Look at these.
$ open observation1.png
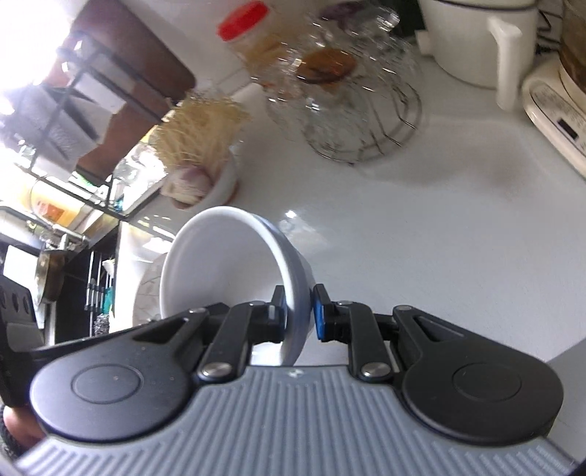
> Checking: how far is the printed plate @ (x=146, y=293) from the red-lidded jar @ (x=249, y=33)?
approx. 43.4 centimeters
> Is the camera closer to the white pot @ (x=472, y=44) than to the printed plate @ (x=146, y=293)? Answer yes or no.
yes
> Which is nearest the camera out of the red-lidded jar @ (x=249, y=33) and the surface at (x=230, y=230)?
the surface at (x=230, y=230)
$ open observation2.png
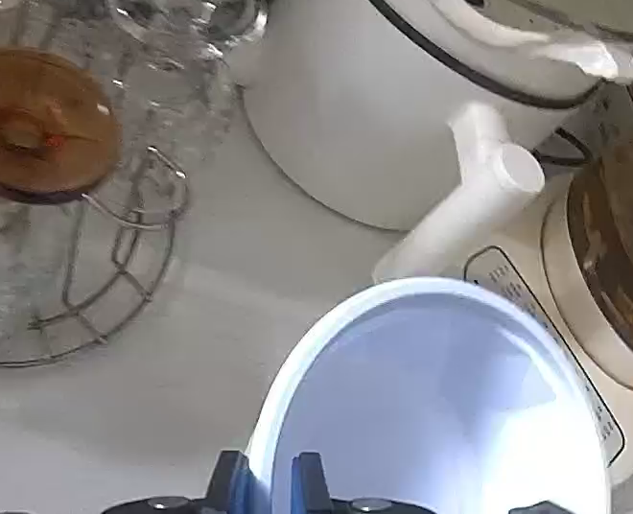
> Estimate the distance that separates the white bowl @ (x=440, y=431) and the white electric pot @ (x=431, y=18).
approx. 17.6 centimeters
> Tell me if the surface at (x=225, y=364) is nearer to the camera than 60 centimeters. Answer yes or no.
yes
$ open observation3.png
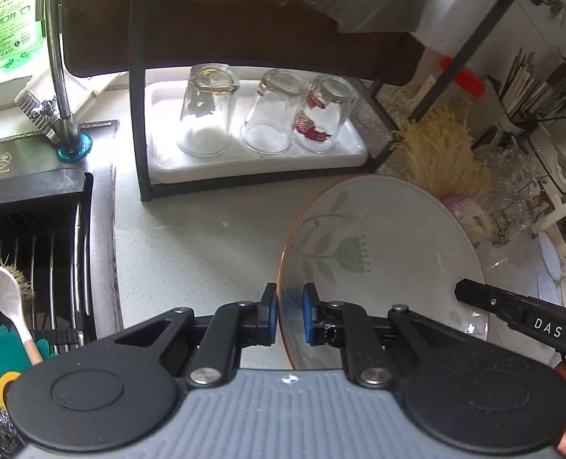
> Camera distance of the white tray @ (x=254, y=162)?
approx. 29.1 centimeters
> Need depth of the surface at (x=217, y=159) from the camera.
approx. 28.2 centimeters
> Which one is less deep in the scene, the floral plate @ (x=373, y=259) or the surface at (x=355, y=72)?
the floral plate @ (x=373, y=259)
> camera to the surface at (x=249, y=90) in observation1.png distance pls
approx. 50.9 centimeters
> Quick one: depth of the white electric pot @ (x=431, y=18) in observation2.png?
approx. 29.4 centimeters
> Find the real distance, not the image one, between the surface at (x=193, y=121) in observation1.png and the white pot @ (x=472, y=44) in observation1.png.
approx. 38.2 centimeters
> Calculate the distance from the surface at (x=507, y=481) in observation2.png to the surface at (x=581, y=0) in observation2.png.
approx. 20.5 centimeters
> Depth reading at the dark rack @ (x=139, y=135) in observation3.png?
approx. 18.1 centimeters
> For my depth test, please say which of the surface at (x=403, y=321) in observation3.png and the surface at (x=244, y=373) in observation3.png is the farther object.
the surface at (x=403, y=321) in observation3.png
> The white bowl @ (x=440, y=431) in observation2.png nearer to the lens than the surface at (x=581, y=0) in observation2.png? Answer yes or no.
yes
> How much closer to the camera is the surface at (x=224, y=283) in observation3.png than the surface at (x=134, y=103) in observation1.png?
9.6 centimeters
